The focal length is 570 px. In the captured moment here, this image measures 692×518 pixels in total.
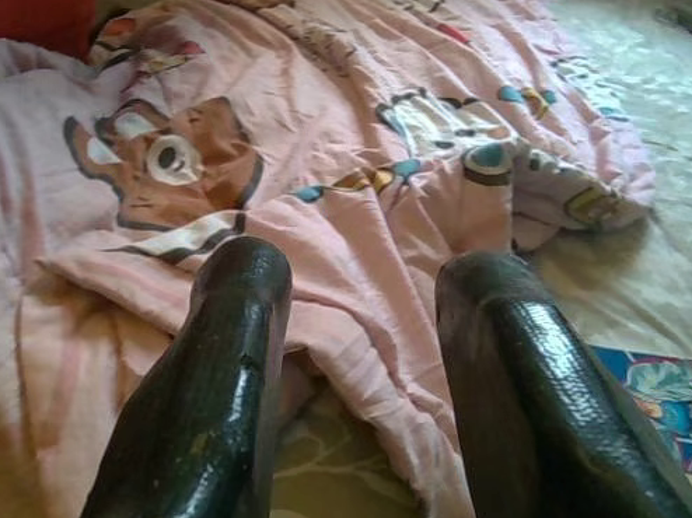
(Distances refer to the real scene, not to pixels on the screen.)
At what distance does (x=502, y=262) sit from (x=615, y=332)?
1.521 ft

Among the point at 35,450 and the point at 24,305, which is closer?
the point at 35,450

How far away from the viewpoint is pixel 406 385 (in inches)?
13.84

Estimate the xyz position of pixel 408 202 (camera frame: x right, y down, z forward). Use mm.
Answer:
(51, -47, 470)

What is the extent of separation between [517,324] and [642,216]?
607 mm

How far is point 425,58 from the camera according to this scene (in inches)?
31.88

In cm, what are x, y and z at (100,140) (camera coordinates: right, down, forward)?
(-22.2, -10.7, 49.7)

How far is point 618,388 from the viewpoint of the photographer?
0.216 ft

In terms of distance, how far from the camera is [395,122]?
643mm

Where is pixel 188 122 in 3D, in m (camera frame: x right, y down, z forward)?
(-0.158, -0.137, 0.556)

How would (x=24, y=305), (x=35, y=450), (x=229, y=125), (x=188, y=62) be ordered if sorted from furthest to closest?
(x=188, y=62) → (x=229, y=125) → (x=24, y=305) → (x=35, y=450)

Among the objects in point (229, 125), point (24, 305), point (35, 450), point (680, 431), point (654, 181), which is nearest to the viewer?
point (35, 450)

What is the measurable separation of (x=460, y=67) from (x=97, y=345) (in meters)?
0.66

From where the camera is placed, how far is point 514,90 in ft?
2.48

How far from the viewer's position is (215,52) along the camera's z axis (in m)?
0.69

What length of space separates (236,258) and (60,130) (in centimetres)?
44.7

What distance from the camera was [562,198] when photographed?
1.744 ft

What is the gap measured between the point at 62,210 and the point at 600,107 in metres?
0.75

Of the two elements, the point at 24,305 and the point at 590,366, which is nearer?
the point at 590,366

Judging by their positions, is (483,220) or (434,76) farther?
(434,76)

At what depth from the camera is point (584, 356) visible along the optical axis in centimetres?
6.8

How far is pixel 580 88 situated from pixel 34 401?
83.8 centimetres

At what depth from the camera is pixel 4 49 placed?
0.55 meters
